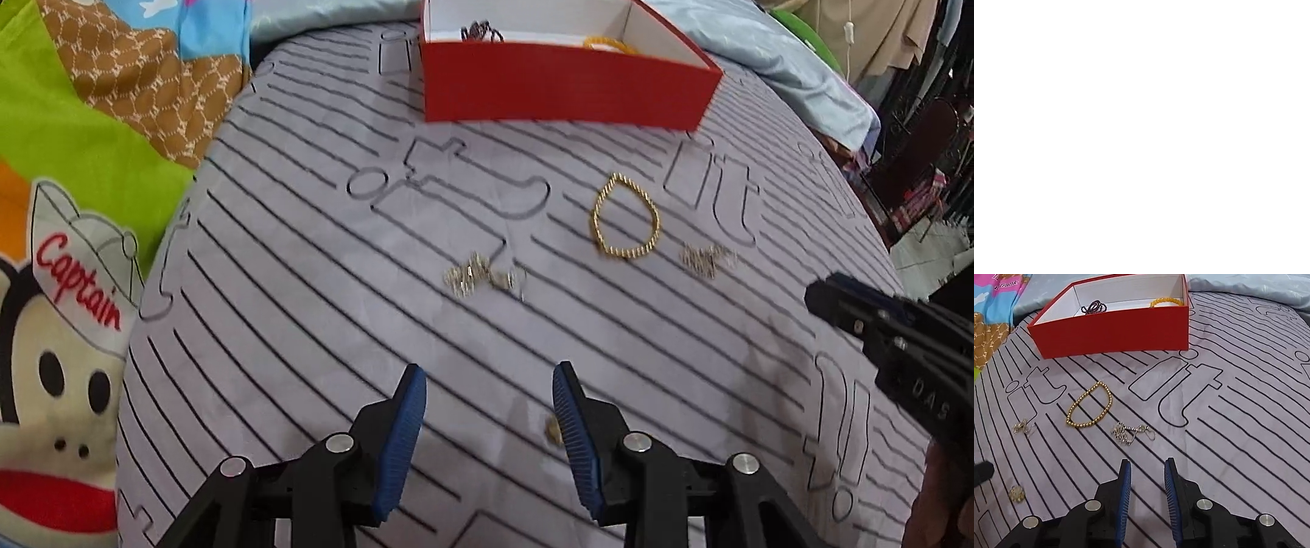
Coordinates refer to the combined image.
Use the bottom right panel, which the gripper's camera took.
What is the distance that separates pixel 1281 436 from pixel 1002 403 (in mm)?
359

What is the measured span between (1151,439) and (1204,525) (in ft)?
0.42

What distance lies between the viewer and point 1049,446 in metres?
0.20

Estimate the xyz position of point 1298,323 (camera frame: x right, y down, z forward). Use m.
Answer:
(0.307, -0.174, 0.290)

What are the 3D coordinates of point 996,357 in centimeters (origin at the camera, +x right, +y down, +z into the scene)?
(-30.8, -11.3, 34.4)

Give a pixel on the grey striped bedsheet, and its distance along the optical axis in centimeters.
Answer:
(1262, 445), 17.0 centimeters

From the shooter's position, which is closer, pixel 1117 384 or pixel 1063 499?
pixel 1063 499

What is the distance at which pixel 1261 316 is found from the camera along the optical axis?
296 millimetres

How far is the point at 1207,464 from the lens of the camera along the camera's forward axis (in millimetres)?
170

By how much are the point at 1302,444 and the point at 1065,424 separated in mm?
257

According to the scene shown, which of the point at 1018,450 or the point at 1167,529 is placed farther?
the point at 1018,450

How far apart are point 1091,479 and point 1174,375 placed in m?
0.14

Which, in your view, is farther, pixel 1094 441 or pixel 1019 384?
pixel 1019 384

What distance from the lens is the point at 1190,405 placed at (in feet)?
0.69

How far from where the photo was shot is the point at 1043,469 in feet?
0.62

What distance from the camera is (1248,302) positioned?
1.089ft

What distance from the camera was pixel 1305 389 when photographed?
0.638ft

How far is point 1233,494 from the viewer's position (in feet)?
0.50
